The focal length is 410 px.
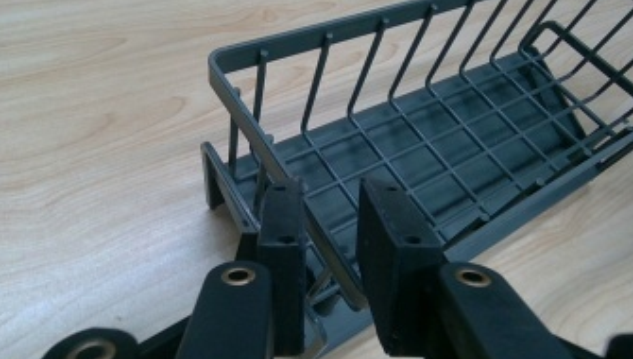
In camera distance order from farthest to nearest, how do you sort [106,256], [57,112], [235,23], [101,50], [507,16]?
[507,16]
[235,23]
[101,50]
[57,112]
[106,256]

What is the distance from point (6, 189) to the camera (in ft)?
0.639

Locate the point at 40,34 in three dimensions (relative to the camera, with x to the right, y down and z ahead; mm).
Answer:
(-176, -93, 252)

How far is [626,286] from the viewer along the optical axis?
0.246 meters

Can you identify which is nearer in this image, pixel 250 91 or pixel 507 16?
pixel 250 91

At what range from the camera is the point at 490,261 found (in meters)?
0.233

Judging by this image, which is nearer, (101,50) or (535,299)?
(535,299)

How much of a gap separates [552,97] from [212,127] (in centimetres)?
21.5

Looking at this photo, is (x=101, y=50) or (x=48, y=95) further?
(x=101, y=50)

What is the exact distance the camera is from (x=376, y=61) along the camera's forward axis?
304 mm

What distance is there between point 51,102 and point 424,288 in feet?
0.779

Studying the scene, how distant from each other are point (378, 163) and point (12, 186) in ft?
0.618

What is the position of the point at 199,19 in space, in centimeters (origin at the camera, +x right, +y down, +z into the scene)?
(-8.4, -11.4, 28.9)

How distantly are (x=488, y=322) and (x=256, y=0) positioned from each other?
30.6 cm

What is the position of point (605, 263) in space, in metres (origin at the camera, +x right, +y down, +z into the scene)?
(0.170, 0.050, 0.251)

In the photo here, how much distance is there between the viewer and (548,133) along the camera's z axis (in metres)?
0.263

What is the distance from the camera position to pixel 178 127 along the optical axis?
0.237 metres

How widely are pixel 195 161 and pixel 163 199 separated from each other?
0.095ft

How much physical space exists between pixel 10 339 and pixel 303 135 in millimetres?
166

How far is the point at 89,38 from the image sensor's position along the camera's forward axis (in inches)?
10.19

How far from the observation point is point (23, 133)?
21.3 cm

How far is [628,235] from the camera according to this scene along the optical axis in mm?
266

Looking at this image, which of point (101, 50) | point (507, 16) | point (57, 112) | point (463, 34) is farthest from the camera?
point (507, 16)
